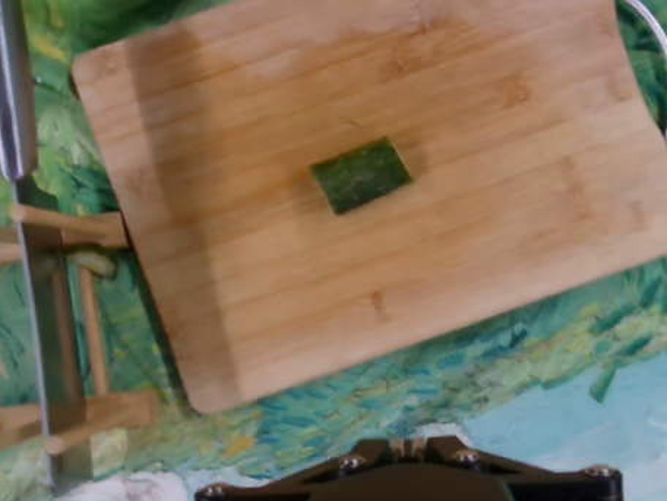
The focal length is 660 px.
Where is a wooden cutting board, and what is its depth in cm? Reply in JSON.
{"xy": [231, 97], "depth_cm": 41.4}
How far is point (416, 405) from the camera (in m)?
0.435
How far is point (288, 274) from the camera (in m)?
0.416
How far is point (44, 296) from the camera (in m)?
0.359
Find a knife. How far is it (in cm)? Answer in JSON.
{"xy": [66, 394], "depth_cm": 37.4}
